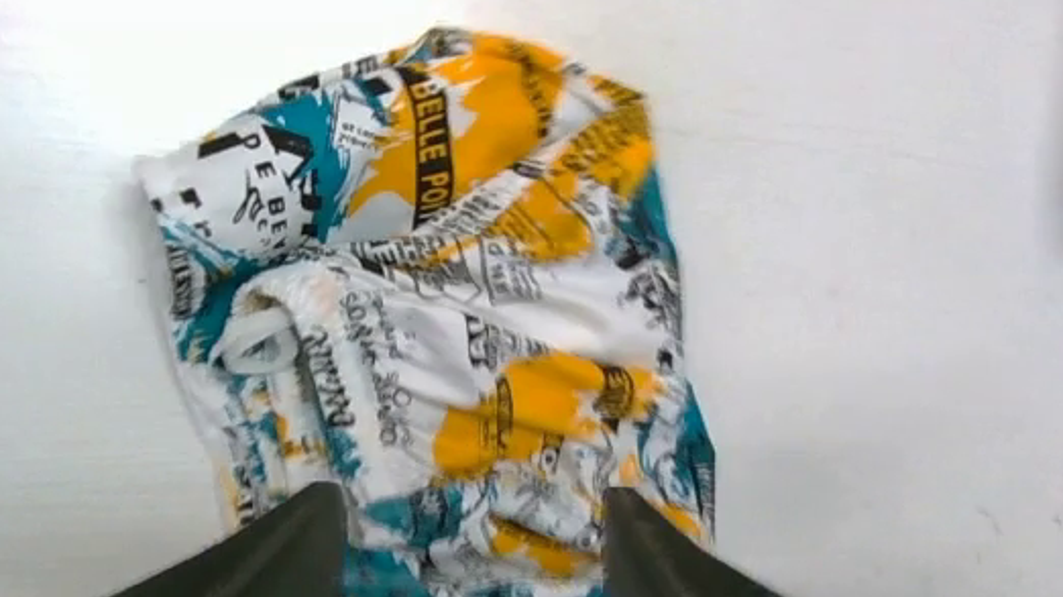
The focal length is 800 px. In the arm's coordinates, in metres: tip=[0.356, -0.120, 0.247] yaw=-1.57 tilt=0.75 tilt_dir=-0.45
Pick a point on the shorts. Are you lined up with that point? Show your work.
Shorts: at (453, 384)
Where the gripper would land if it went straight down: (304, 347)
Offset right in the picture ~ 0.065 m
Offset up in the picture ~ -0.019 m
Picture right, in the arm's axes = (cos(yaw), sin(yaw)) = (cos(-1.57), sin(-1.57)) = (0.001, -1.000)
Picture up, in the arm's axes = (-sin(yaw), cos(yaw)) = (1.000, 0.001)
Move = offset right * picture right + offset up * picture up = 0.065 * (0.001, -1.000) + (-0.019) * (1.000, 0.001) = (-0.019, -0.065) m
New position = tip + move = (0.356, -0.120) + (-0.019, -0.065) = (0.337, -0.185) m
Length of the move = sqrt((-0.019)**2 + (-0.065)**2) = 0.068 m
Lined up (within 0.02 m)? 0.068 >= 0.02, so no
